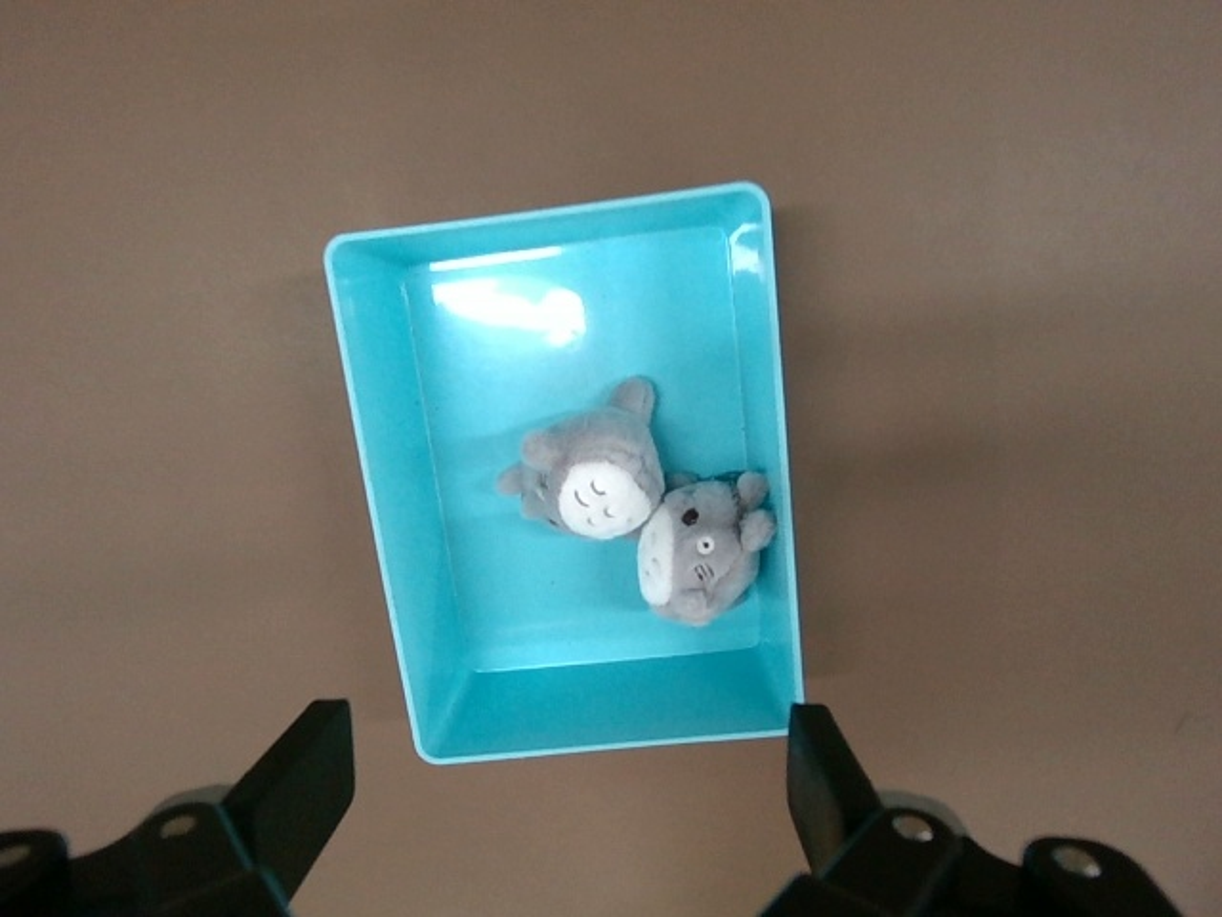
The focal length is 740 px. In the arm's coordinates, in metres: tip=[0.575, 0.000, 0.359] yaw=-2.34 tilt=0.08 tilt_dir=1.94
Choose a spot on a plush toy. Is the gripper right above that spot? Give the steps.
Plush toy: pixel (587, 476)
Where the gripper would land: (617, 490)
Offset right in the image ≈ -0.017 m
Offset up in the image ≈ 0.010 m
Image right, in the arm's axes = (cos(yaw), sin(yaw)) = (cos(-2.34), sin(-2.34)) = (-0.696, -0.718)
Image up, in the arm's axes = (-sin(yaw), cos(yaw)) = (0.718, -0.696)
Move = offset right * image right + offset up * image up = -0.017 * (-0.696, -0.718) + 0.010 * (0.718, -0.696) = (0.019, 0.005) m
Goal = tip + move = (0.575, 0.000) + (0.019, 0.005) = (0.594, 0.005) m
Distance to move = sqrt(0.019^2 + 0.005^2) = 0.01965 m
Lined up (within 0.02 m)? 0.01965 < 0.02, so yes
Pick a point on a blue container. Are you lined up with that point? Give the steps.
Blue container: pixel (485, 329)
Where the gripper would land: (617, 490)
Offset right in the image ≈ -0.090 m
Offset up in the image ≈ 0.098 m
Image right, in the arm's axes = (cos(yaw), sin(yaw)) = (cos(-2.34), sin(-2.34)) = (-0.696, -0.718)
Image up, in the arm's axes = (-sin(yaw), cos(yaw)) = (0.718, -0.696)
Move = offset right * image right + offset up * image up = -0.090 * (-0.696, -0.718) + 0.098 * (0.718, -0.696) = (0.133, -0.004) m
Goal = tip + move = (0.575, 0.000) + (0.133, -0.004) = (0.708, -0.004) m
Distance to move = sqrt(0.133^2 + (-0.004)^2) = 0.133 m
Lined up (within 0.02 m)? 0.133 >= 0.02, so no
